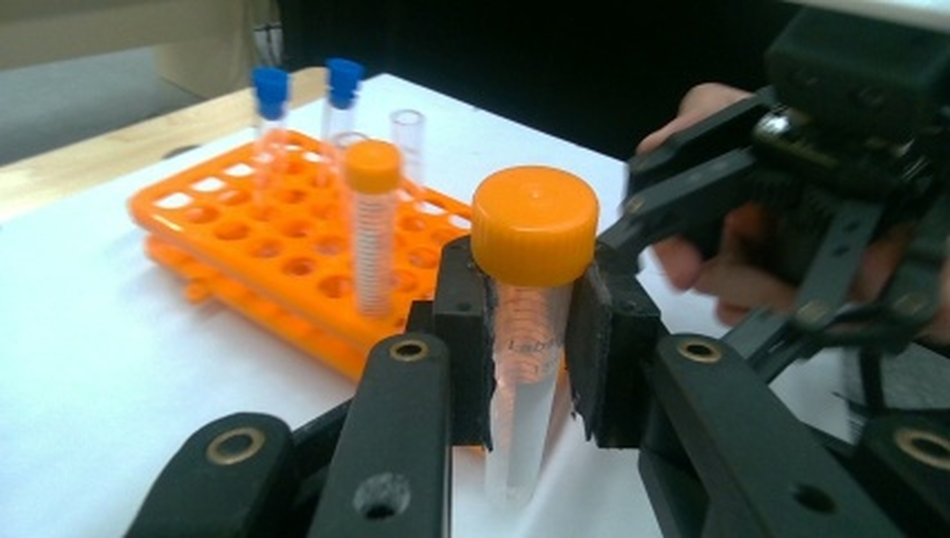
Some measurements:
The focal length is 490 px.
If things can only be pushed rightward in the camera's view, which of the blue screw cap located at [272, 79] or the orange cap located at [536, 209] should be pushed to widen the gap between them? The orange cap.
Would pushing the orange-capped tube located at [370, 158] toward the orange cap located at [536, 209] send it rightward in this image? Yes.
Between saying the orange rack located at [258, 254] is on the photo's right and saying it is on the photo's left, which is accurate, the second or the first? The second.
If this photo were placed immediately to the right of another photo, would the orange rack located at [258, 254] be closer to the join than to this photo's outer edge? Yes.
